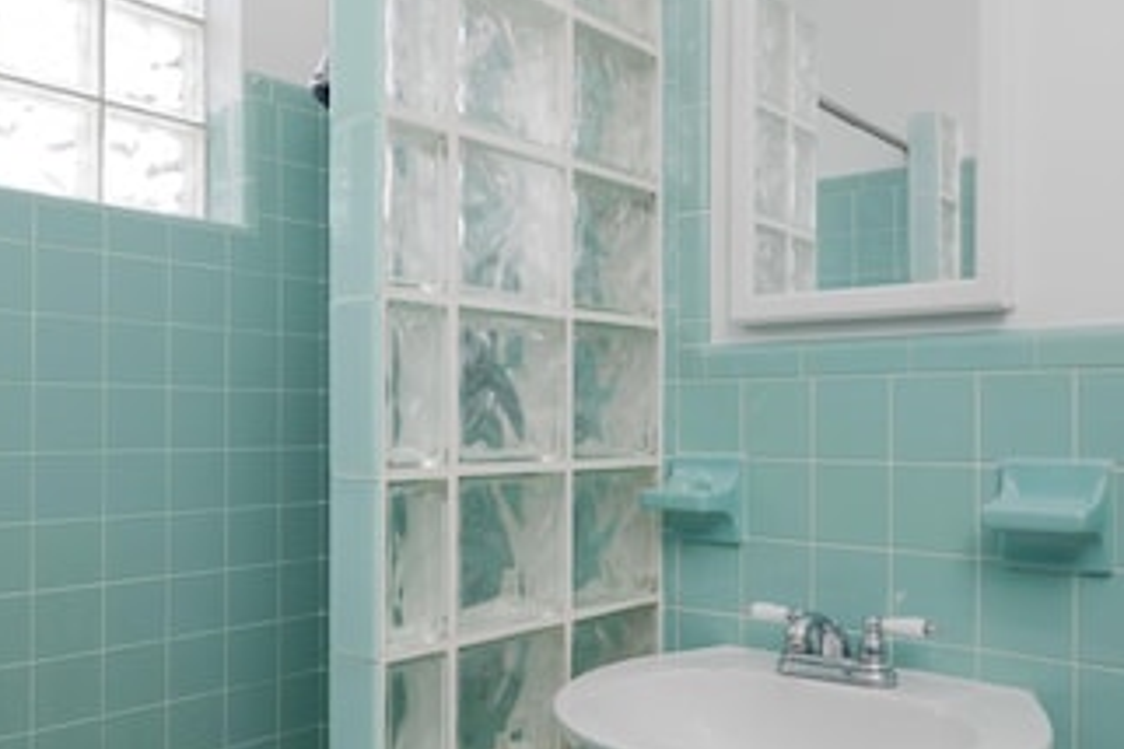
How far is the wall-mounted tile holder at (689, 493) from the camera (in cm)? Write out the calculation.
Opposite edges: (646, 499), (743, 499)
Real span ≈ 14.6 cm
Span in the image = 743 - 646 = 97 px
Focal length ≈ 990 px
Depth = focal length * real span / span in the image = 990 * 14.6 / 97 = 149.0 cm
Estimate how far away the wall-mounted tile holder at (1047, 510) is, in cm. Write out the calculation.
Opposite edges: (980, 518), (1110, 518)
Real span ≈ 15.5 cm
Span in the image = 1110 - 980 = 130 px
Depth = focal length * real span / span in the image = 990 * 15.5 / 130 = 118.0 cm
